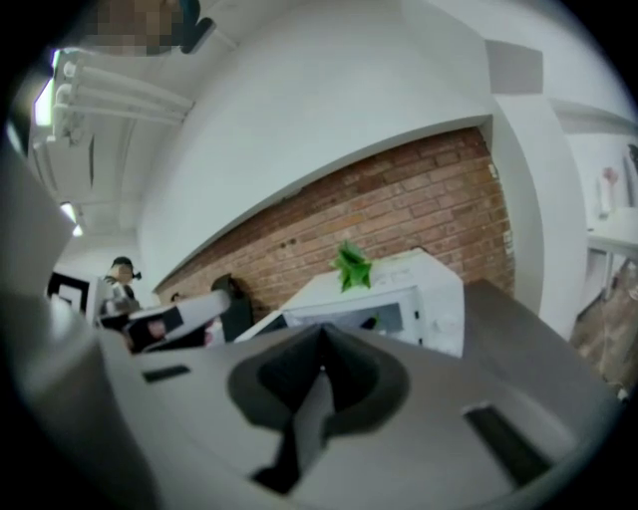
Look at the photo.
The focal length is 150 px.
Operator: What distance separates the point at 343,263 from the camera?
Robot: Estimated at 0.393 meters.
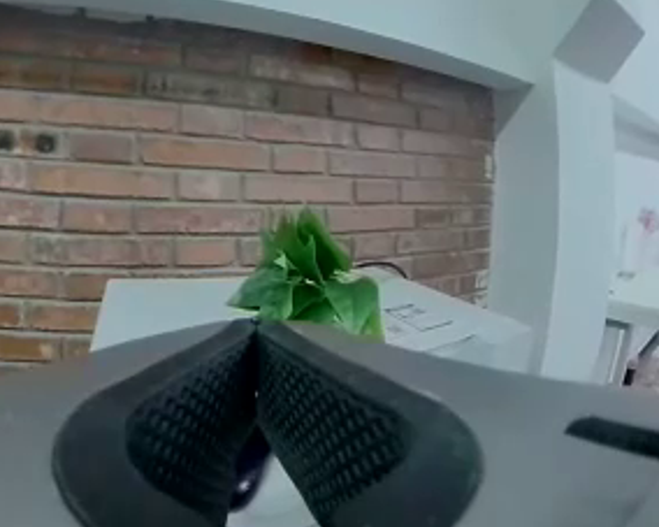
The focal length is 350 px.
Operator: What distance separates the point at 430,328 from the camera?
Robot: Estimated at 0.383 meters.
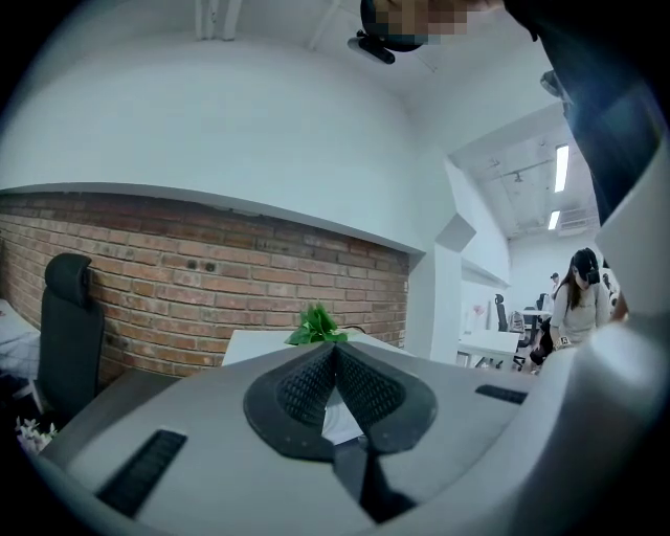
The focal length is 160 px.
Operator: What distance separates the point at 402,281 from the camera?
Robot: Estimated at 0.951 meters.
